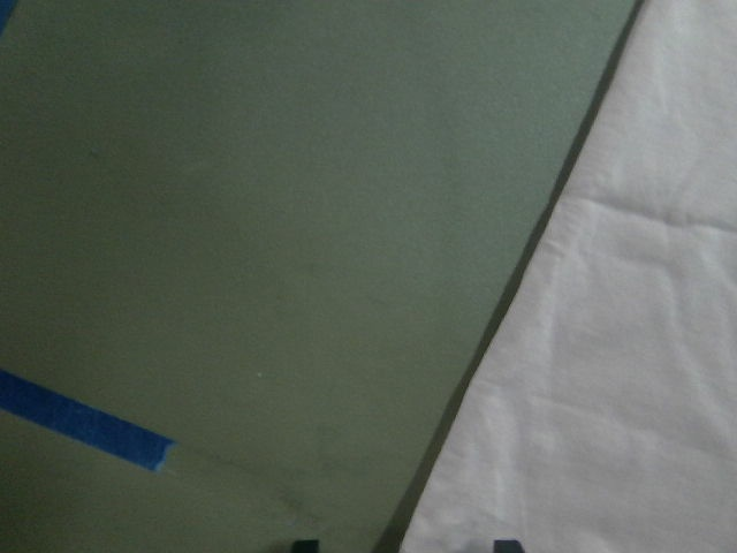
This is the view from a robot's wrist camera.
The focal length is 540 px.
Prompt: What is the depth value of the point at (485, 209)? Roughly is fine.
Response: 16 centimetres

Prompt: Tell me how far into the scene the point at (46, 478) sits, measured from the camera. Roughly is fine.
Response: 15 centimetres

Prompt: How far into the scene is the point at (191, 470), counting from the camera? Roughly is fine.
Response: 15 centimetres

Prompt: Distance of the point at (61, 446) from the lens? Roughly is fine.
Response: 15 centimetres

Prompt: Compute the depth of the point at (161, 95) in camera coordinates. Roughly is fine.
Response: 15 centimetres

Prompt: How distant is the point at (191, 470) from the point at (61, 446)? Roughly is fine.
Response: 4 centimetres

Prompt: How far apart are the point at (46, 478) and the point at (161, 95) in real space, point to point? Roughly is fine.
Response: 11 centimetres

